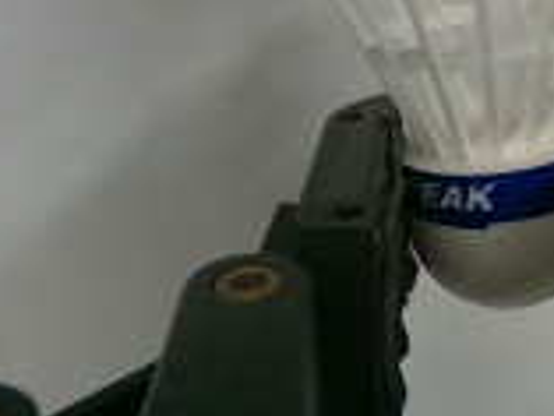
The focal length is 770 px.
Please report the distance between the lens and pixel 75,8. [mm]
155 millimetres
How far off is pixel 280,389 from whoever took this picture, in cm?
6.0 centimetres
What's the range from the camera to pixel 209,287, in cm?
7.4 centimetres
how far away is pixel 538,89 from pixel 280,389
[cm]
4.1 centimetres
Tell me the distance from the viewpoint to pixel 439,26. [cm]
7.3 centimetres
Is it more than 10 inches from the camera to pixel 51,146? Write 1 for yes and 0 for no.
0
